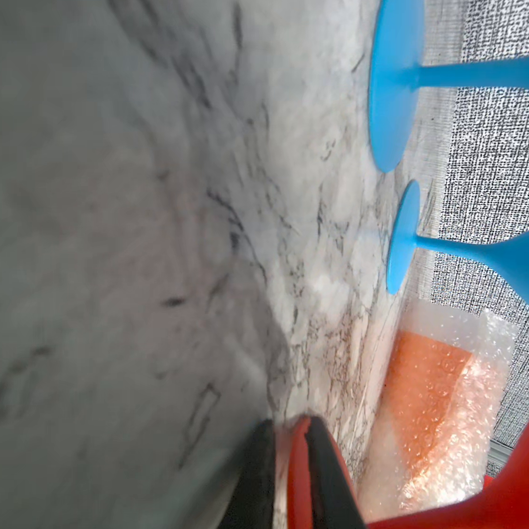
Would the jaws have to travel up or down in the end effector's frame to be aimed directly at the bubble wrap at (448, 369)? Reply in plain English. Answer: In the tool frame, pointing straight at the bubble wrap at (448, 369) requires the gripper to move down.
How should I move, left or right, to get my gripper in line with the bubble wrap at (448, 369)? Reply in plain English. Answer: The bubble wrap at (448, 369) is positioned to the gripper's right.
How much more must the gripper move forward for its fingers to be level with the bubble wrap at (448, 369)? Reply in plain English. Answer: The approach depth from the fingertips to the bubble wrap at (448, 369) is about 125 mm.
